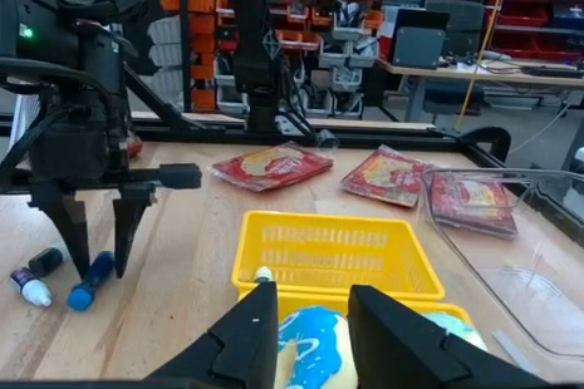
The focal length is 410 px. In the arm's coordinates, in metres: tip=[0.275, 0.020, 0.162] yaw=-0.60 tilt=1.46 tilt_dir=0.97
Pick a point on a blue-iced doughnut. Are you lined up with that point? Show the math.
Blue-iced doughnut: at (302, 358)
Going straight down, the gripper lands: below the image
Offset right in the image ~ 0.007 m
Offset up in the image ~ 0.074 m
Image right, in the arm's axes = (cos(yaw), sin(yaw)) = (cos(-0.60), sin(-0.60)) = (0.825, -0.565)
Image up, in the arm's axes = (-sin(yaw), cos(yaw)) = (0.565, 0.825)
Move = offset right * image right + offset up * image up = 0.007 * (0.825, -0.565) + 0.074 * (0.565, 0.825) = (0.048, 0.057) m
Goal = tip + move = (0.275, 0.020) + (0.048, 0.057) = (0.323, 0.077) m
Length of the move = sqrt(0.048**2 + 0.057**2) = 0.075 m
Lined up (within 0.02 m)? 0.075 >= 0.02, so no
